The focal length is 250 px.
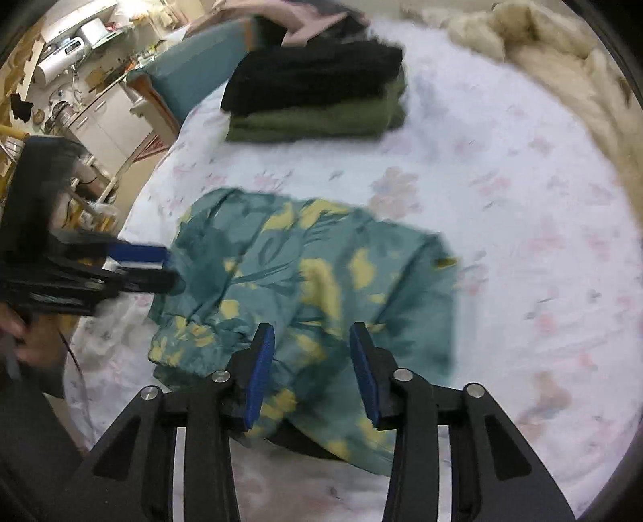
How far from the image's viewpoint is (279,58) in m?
0.273

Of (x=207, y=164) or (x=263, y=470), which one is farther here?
(x=207, y=164)

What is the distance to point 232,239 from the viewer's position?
0.198 m

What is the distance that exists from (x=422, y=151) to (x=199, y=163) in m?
0.351

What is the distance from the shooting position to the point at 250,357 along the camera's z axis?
0.093 meters

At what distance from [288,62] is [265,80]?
5.1 cm

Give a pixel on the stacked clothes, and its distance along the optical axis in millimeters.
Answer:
[318, 96], 290 millimeters

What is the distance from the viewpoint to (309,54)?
0.895ft

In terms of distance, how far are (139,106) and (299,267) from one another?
986mm

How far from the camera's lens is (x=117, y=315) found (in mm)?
259

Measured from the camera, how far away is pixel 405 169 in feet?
0.820

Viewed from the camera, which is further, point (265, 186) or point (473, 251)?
point (265, 186)

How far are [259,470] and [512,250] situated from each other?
0.971 ft

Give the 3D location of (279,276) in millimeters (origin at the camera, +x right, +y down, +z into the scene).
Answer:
(-22, 6, 173)

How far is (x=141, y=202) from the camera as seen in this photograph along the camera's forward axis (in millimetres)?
371

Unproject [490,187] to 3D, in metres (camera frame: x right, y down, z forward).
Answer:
(0.199, -0.088, 0.210)

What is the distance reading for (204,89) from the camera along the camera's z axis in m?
0.428

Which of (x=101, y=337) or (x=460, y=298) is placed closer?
(x=460, y=298)
